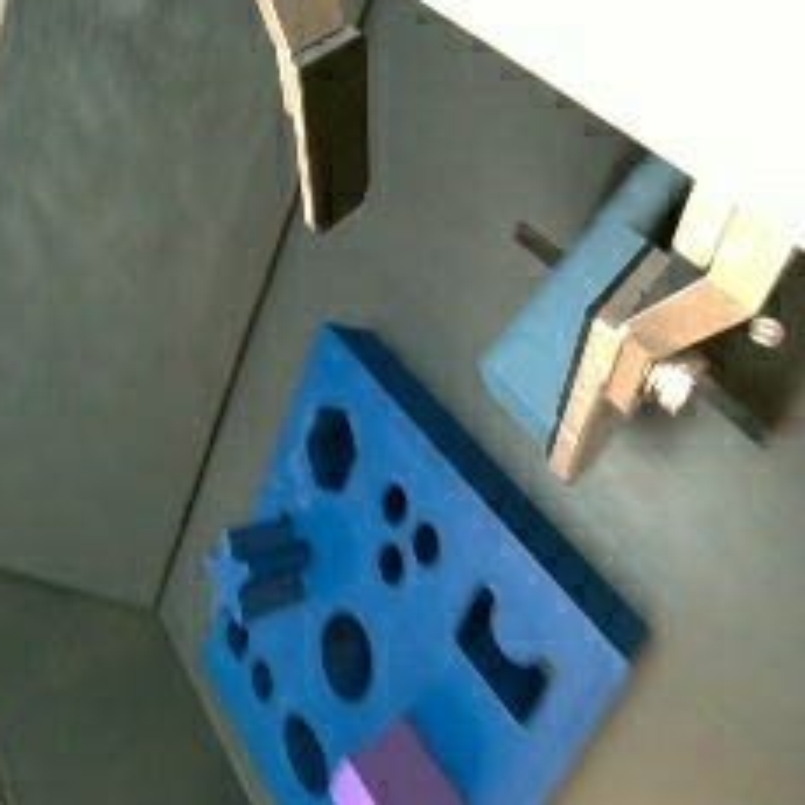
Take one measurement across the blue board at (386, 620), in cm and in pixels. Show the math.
Actual size: about 23.9 cm
Edges: (250, 748), (519, 497)
Size in the image = sqrt((519 - 250)^2 + (748 - 497)^2) = 368 px
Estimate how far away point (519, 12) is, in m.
0.078
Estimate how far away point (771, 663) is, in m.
0.257
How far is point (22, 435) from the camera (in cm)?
46.1
